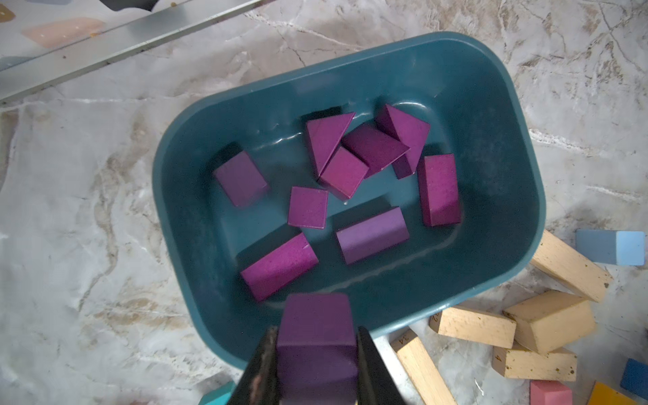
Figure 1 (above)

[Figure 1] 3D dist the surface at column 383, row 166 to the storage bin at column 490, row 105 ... 8.8 cm
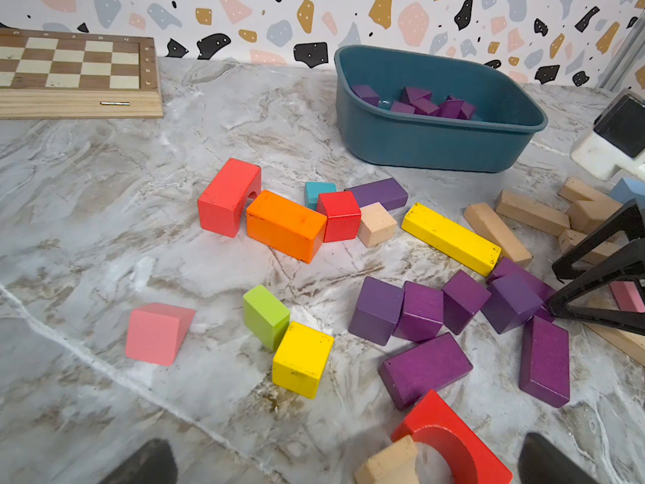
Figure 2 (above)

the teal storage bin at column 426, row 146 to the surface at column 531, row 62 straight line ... 51.2 cm
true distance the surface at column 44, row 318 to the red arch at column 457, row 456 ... 25.3 cm
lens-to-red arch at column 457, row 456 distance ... 18.3 cm
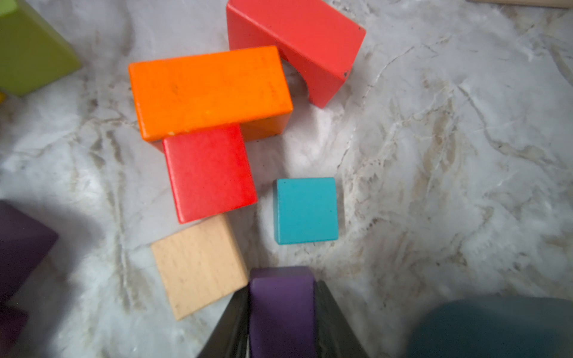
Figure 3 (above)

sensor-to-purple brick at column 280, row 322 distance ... 8.5 cm
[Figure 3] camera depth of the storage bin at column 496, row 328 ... 8.3 cm
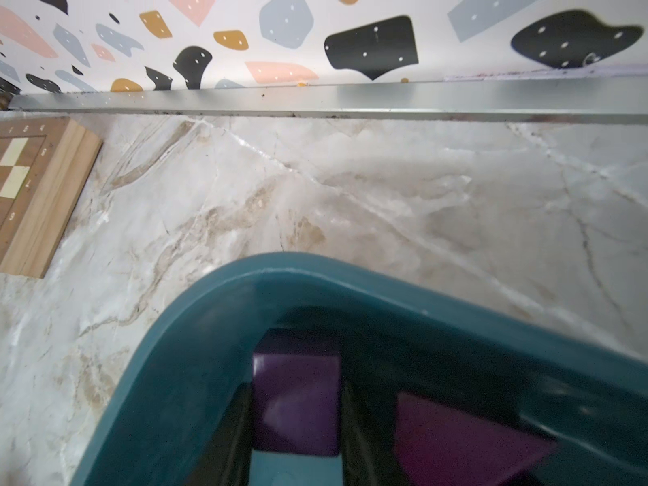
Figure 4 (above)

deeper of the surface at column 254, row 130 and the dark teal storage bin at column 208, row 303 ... the surface at column 254, row 130
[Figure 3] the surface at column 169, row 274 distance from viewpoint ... 7.7 cm
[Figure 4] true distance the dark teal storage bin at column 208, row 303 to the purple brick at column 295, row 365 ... 3.4 cm
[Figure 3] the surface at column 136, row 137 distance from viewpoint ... 9.8 cm
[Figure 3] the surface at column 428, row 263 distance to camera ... 12.0 cm
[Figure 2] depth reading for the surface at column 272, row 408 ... 20.2 cm
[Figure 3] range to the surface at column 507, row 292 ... 12.7 cm
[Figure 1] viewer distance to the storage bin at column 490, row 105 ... 16.7 cm
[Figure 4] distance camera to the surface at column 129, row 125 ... 22.4 cm
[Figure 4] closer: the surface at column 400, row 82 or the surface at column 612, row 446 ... the surface at column 612, row 446
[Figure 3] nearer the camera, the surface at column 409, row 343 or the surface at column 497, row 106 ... the surface at column 409, row 343
